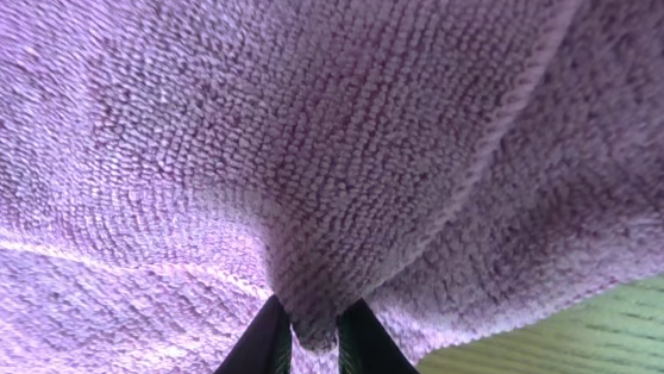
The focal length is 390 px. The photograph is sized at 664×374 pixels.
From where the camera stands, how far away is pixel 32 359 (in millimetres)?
118

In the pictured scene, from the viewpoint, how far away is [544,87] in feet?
0.263

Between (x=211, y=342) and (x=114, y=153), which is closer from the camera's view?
(x=114, y=153)

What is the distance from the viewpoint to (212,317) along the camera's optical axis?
4.34 inches

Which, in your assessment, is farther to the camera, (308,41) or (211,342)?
(211,342)

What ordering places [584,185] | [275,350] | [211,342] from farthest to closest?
[211,342]
[584,185]
[275,350]

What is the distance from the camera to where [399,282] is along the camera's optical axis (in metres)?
0.097

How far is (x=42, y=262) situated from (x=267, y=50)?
0.285ft

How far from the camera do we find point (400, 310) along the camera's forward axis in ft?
0.326

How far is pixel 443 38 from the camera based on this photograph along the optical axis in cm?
7.5

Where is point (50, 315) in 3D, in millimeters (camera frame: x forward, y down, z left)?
(109, 38, 83)

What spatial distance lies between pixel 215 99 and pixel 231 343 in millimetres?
74

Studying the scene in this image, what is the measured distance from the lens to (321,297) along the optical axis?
89 millimetres

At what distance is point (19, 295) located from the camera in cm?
10.6

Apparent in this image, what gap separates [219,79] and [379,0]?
35 millimetres

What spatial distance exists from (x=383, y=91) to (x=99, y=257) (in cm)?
8.4

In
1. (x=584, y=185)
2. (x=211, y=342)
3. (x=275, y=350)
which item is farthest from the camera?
(x=211, y=342)

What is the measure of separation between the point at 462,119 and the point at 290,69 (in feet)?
0.122

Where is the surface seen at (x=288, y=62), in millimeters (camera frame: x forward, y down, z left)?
(78, -25, 9)

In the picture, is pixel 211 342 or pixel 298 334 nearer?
pixel 298 334

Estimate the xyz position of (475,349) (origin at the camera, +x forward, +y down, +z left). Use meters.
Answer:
(0.117, 0.048, -0.042)

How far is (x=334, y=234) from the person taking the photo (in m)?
0.088

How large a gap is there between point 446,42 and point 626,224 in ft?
0.187
